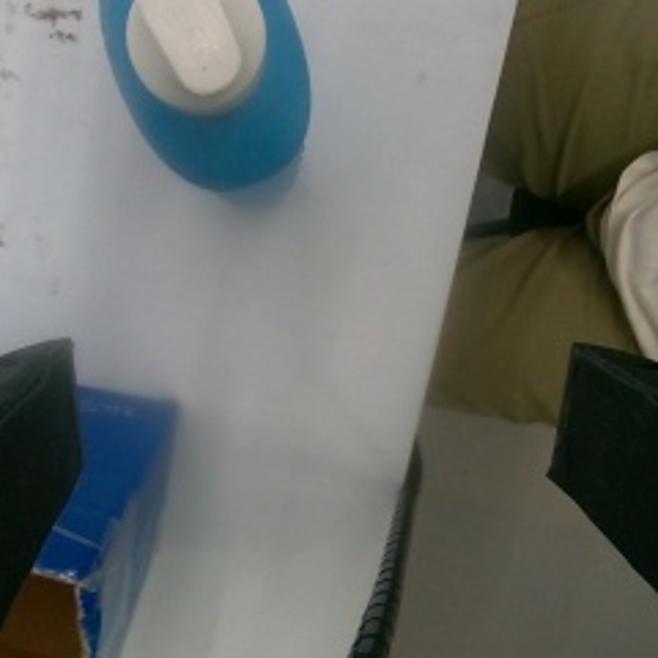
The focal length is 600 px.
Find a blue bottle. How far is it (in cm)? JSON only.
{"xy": [206, 56], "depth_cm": 12.9}
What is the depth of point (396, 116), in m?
0.316
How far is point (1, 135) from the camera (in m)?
0.325
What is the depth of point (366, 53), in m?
0.311
